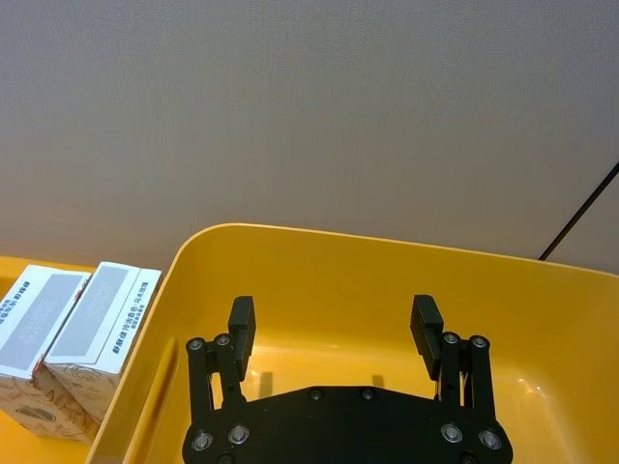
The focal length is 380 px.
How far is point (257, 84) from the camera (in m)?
0.175
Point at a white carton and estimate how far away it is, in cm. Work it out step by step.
Location: (87, 358)
Opposite edges: (72, 393), (126, 266)
Size in the image = sqrt((126 - 72)**2 + (393 - 266)**2) = 138 px
Physical size ~ 6.9 cm
Depth = focal length * physical size / size in the image = 380 * 6.9 / 138 = 19.0 cm
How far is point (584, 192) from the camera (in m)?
0.205
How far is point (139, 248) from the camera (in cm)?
26.3
